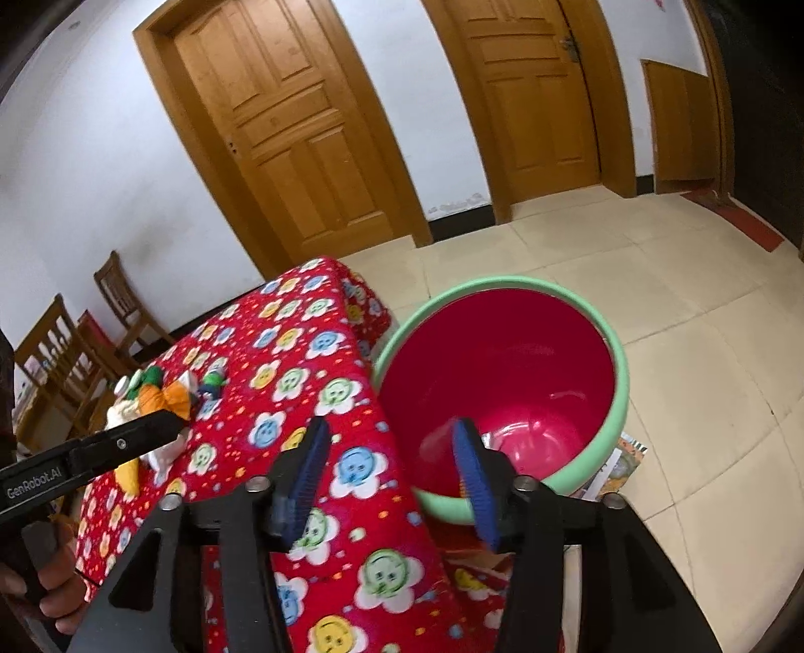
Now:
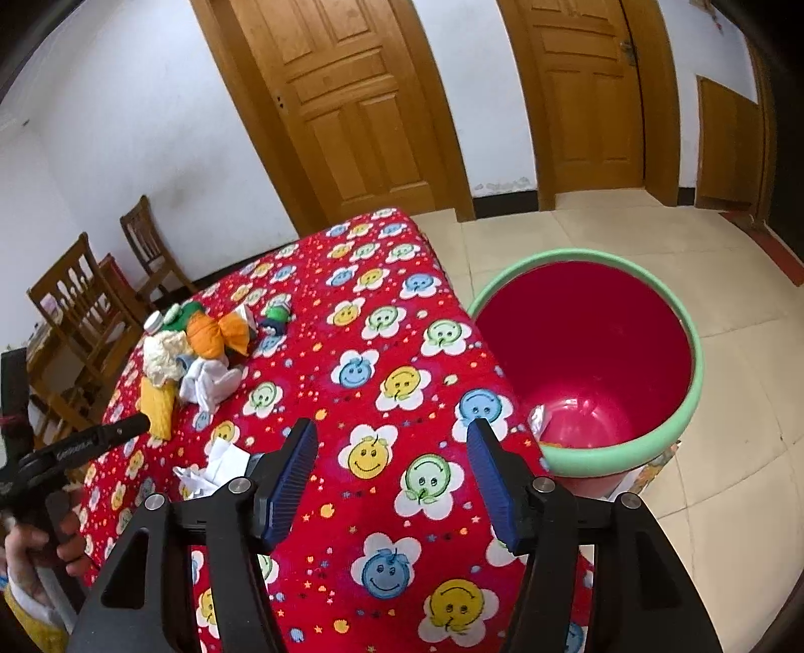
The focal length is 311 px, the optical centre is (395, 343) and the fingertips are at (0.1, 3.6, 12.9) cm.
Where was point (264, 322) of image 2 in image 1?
[202, 388]
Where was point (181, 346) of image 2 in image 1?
[137, 414]
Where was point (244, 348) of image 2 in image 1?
[187, 414]
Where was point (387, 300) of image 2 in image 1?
[296, 361]
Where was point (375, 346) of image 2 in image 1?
[282, 408]
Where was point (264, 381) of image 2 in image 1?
[203, 442]
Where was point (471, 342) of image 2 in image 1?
[358, 400]
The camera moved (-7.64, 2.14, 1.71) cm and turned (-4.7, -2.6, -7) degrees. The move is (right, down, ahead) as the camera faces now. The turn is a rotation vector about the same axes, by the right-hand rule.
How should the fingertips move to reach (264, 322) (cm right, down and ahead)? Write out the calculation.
Match in image 1: (202, 388)
Lens distortion: too large to triangulate
Depth by eye ≈ 29.9 cm
Right of the camera ≈ -13.4 cm
Down from the camera ≈ -2.2 cm
From the fingertips = (right, down, depth) − fingertips = (-13.4, -2.2, 29.9) − (0.1, 3.6, 12.9) = (-13.5, -5.8, 17.0) cm
Between the fingers? no
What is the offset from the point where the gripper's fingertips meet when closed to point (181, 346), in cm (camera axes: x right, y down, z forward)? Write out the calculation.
Match in image 1: (137, 414)
Lens distortion: too large to triangulate
Depth by eye ≈ 26.1 cm
Right of the camera ≈ -21.7 cm
Down from the camera ≈ 0.3 cm
From the fingertips = (right, down, depth) − fingertips = (-21.7, 0.3, 26.1) − (0.1, 3.6, 12.9) = (-21.8, -3.3, 13.2) cm
Between the fingers? no
